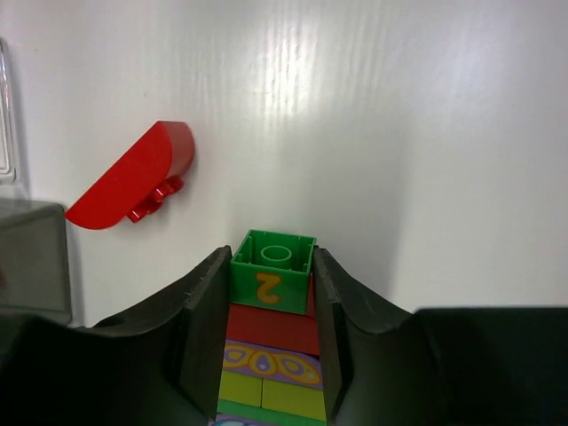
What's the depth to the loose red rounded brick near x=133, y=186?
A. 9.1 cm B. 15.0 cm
B
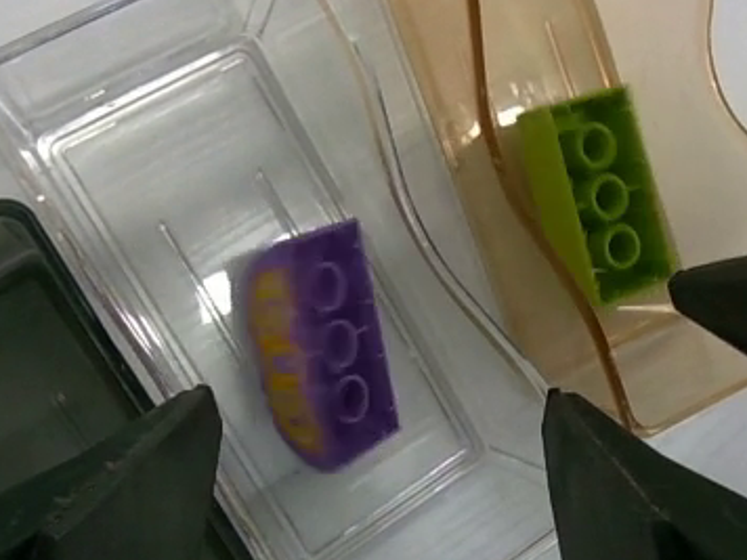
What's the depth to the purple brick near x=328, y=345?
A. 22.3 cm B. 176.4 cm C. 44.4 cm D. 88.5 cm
A
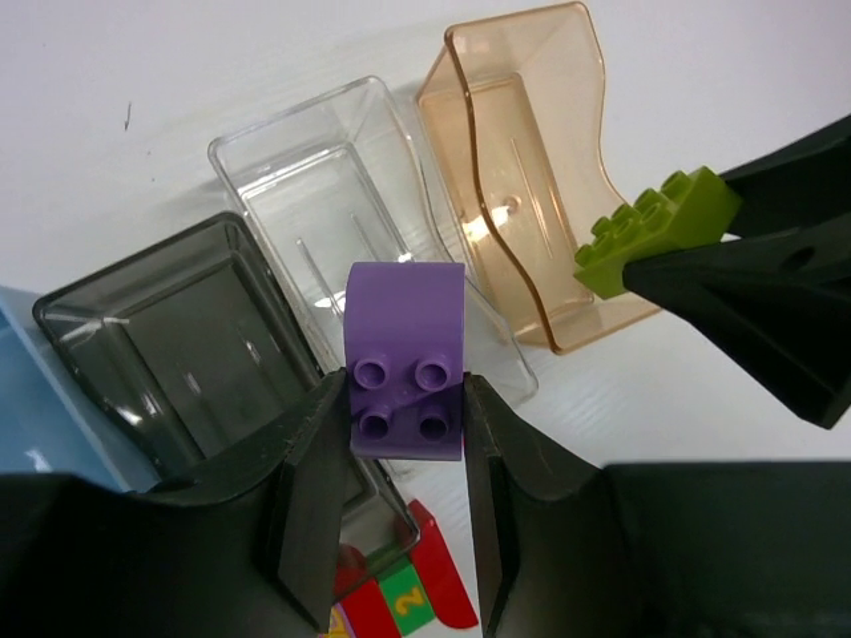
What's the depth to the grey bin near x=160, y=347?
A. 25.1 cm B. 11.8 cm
A
